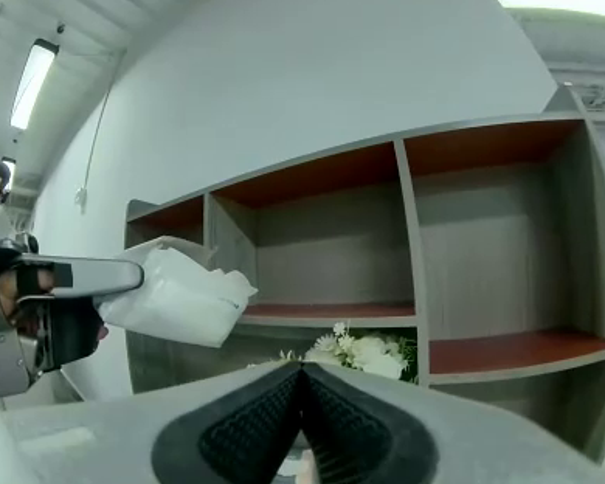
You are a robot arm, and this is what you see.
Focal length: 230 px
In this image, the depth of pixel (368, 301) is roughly 37.5 cm.
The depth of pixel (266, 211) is 48.1 cm.
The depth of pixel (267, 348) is 43.9 cm.
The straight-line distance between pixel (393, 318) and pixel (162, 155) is 80.4 cm.
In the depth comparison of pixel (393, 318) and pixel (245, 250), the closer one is pixel (393, 318).
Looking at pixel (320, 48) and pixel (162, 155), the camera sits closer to pixel (320, 48).
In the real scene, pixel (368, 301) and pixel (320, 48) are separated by 58.0 cm, point to point.
